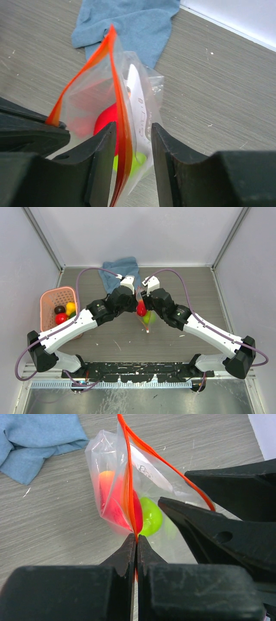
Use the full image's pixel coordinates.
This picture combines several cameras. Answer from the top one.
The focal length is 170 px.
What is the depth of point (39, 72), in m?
0.42
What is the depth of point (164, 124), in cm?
40.6
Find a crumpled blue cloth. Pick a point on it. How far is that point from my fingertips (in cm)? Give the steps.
Where the fingertips would meet: at (133, 125), depth ~ 14.9 cm
Crumpled blue cloth: at (129, 22), depth ~ 44.9 cm
Forward = object depth - fingertip depth = 44.9 - 14.9 = 30.0 cm
Right of the fingertips ~ -1.3 cm
Down from the fingertips ~ -24.0 cm
Straight-line distance = sqrt(forward**2 + right**2 + down**2) = sqrt(30.0**2 + (-1.3)**2 + (-24.0)**2) = 38.4 cm
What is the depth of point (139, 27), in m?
0.46
